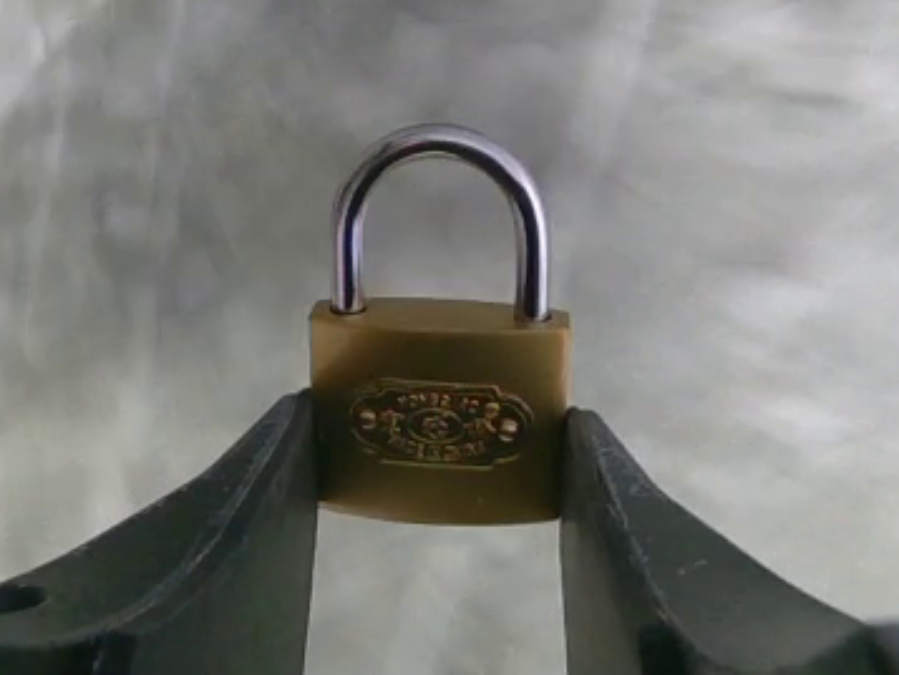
Viewed upside down, would the shackle look lower in the photo than the brass padlock? Yes
If a scanner read this picture from top to bottom, which of the brass padlock or the shackle would get scanned last? The brass padlock
